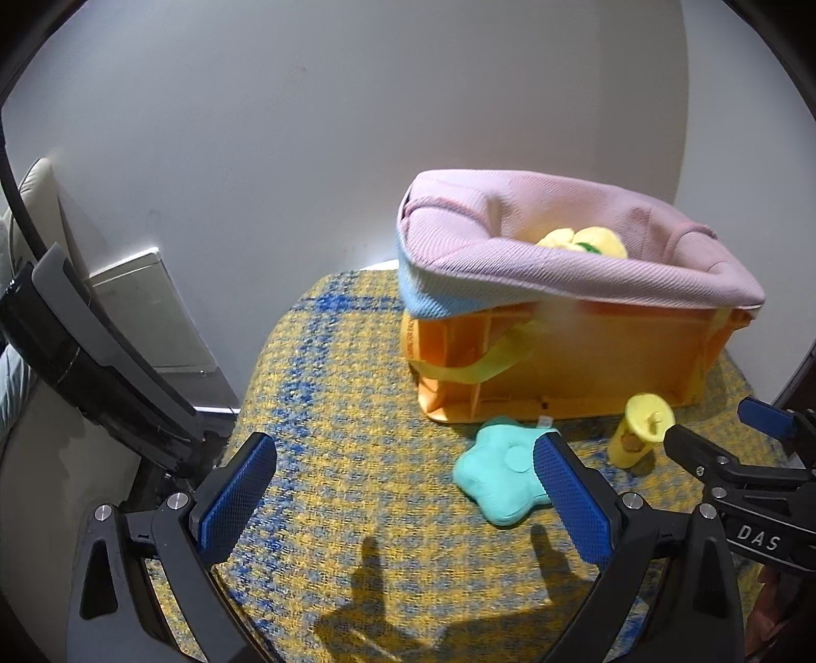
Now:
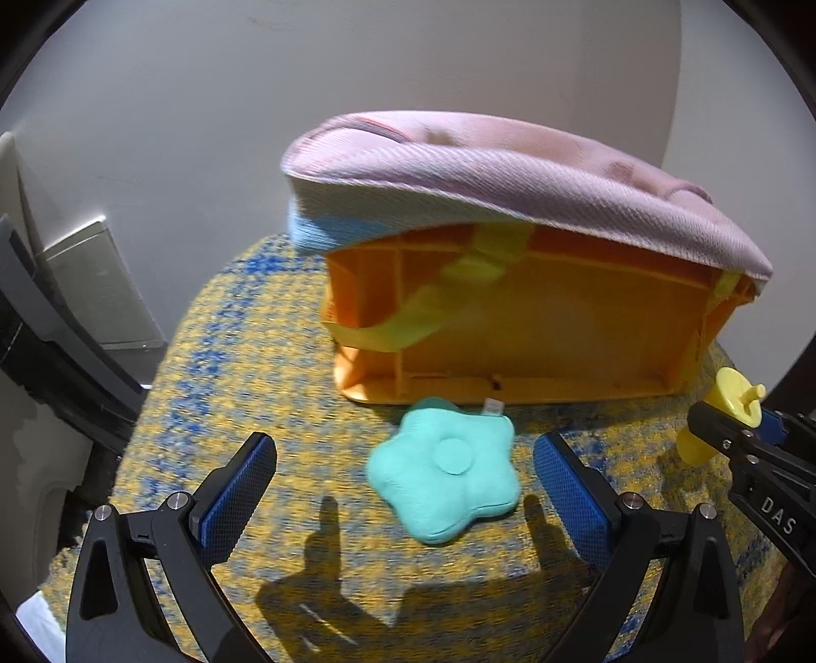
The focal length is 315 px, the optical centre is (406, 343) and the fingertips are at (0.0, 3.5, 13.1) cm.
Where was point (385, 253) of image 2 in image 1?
[478, 318]
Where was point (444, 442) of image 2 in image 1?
[511, 449]
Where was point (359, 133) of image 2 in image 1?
[444, 215]
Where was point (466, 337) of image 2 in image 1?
[525, 369]
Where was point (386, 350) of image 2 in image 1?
[467, 382]
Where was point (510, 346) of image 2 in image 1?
[556, 375]
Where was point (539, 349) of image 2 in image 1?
[577, 375]
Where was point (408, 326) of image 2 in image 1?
[488, 366]
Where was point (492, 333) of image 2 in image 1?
[540, 366]
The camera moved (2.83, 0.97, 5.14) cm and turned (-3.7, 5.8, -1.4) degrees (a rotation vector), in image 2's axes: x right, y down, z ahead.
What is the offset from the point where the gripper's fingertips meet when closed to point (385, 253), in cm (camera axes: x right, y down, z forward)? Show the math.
Same point in image 1: (478, 318)
Lens distortion: small
With the camera's turn undone = (478, 318) rotated by (3.7, -5.8, 1.4) degrees = (446, 299)
Parallax in x = 446 - 385 = 61 px
Pixels from centre = 446 - 406 = 40 px
Depth = (focal length * move right - pixels from centre * move ahead) / parallax = (315 * 2.83 - 40 * 5.14) / 61 = (891.45 - 205.6) / 61 = 685.85 / 61 = 11.2 cm
Right of the camera = (x - centre x) * depth / focal length = (385 - 406) * 11.2 / 315 = -0.7 cm
Down from the camera = (y - centre y) * depth / focal length = (253 - 343) * 11.2 / 315 = -3.2 cm
Offset = (right, down, depth) - fingertips = (-0.7, -3.2, 11.2) - (0.0, 3.5, 13.1) = (-0.7, -6.7, -1.9) cm
Would closing now pinch that exact spot? no
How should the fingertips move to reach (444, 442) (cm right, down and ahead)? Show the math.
Same point in image 1: (511, 449)
Lens distortion: too large to triangulate
Depth by eye ~ 15.0 cm
Right of the camera ~ 1.9 cm
Down from the camera ~ 4.9 cm
Offset = (right, down, depth) - fingertips = (1.9, 4.9, 15.0) - (0.0, 3.5, 13.1) = (1.9, 1.4, 1.9) cm
Would closing now pinch that exact spot? no
